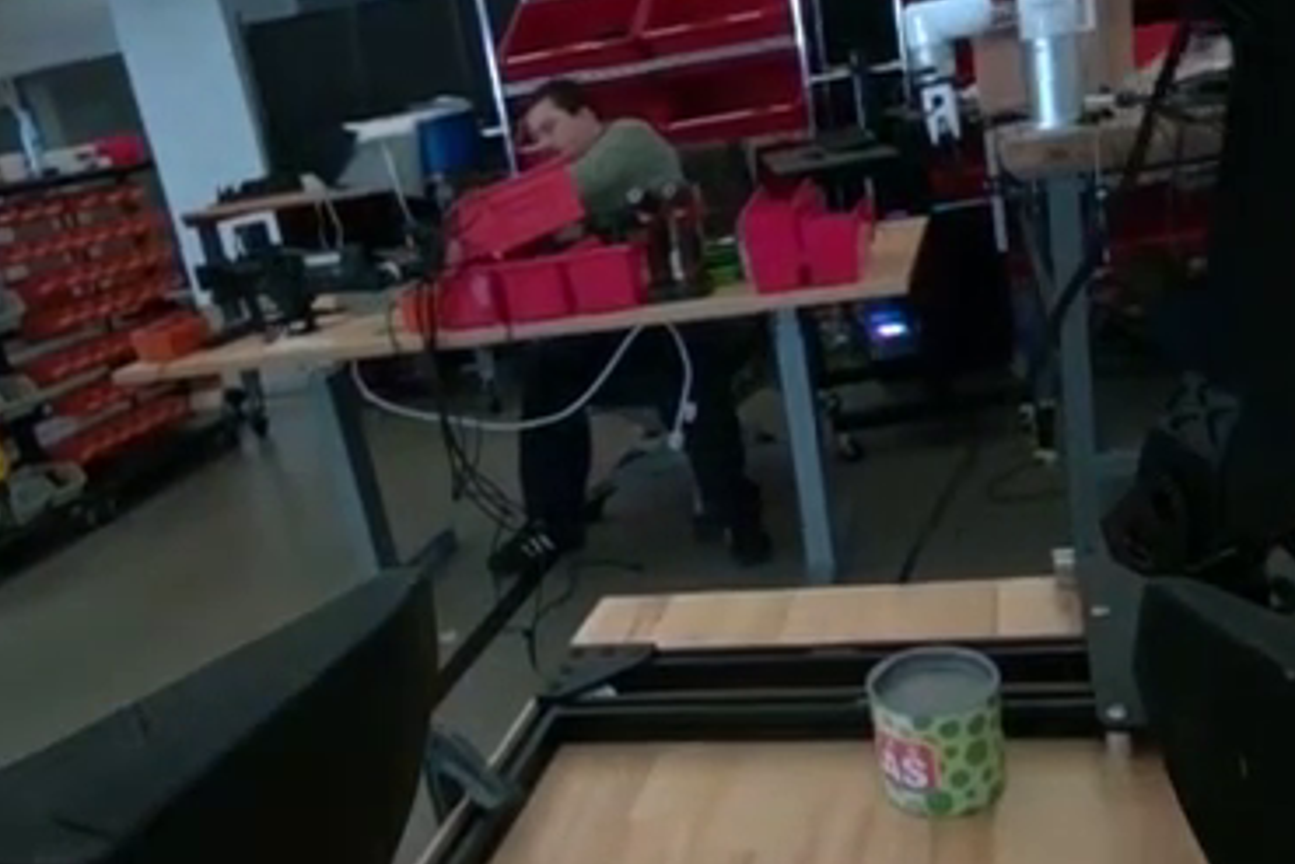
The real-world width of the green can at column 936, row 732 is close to 6.1 centimeters.
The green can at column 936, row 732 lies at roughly 53.0 centimeters from the camera.
